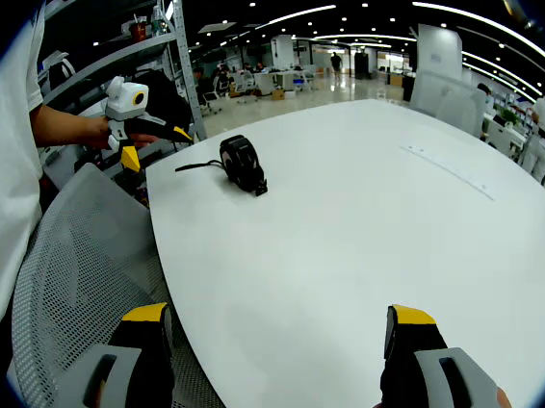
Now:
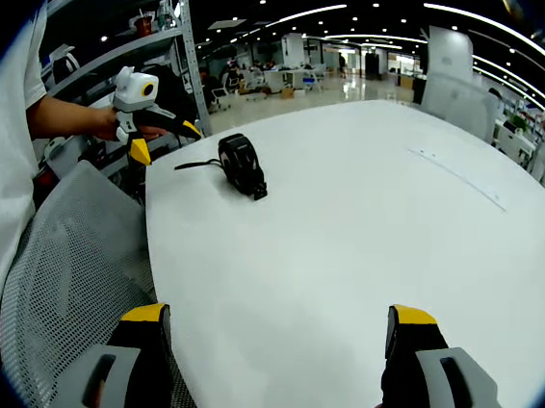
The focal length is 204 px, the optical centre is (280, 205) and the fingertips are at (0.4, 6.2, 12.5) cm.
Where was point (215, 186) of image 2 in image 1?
[217, 185]
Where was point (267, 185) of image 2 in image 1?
[267, 183]
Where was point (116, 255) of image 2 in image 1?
[125, 253]
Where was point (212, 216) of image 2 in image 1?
[213, 215]
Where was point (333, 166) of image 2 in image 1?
[329, 163]
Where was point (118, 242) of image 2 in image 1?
[126, 241]
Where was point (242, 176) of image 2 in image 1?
[243, 175]
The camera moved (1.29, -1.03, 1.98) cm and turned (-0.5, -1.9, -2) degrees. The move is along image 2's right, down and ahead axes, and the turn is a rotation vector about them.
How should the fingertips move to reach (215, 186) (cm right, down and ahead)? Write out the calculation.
Match in image 1: (217, 185)
Lens distortion: too large to triangulate
Estimated depth ≈ 34.4 cm
Right of the camera ≈ -11.4 cm
Down from the camera ≈ -3.4 cm
Offset = (right, down, depth) - fingertips = (-11.4, -3.4, 34.4) - (0.4, 6.2, 12.5) = (-11.8, -9.6, 21.9) cm
Between the fingers? no
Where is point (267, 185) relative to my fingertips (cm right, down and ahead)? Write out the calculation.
Match in image 1: (267, 183)
Lens distortion: small
Without the rotation = (267, 183) rotated by (0.5, 1.9, 2) degrees = (275, 181)
Disparity in x = 275 - 267 = 8 px, too small to triangulate
Estimated depth ≈ 32.3 cm
Right of the camera = (x - centre x) * depth / focal length = (267 - 280) * 32.3 / 204 = -2.1 cm
Down from the camera = (y - centre y) * depth / focal length = (185 - 205) * 32.3 / 204 = -3.2 cm
Offset = (right, down, depth) - fingertips = (-2.1, -3.2, 32.3) - (0.4, 6.2, 12.5) = (-2.5, -9.4, 19.8) cm
Between the fingers? no
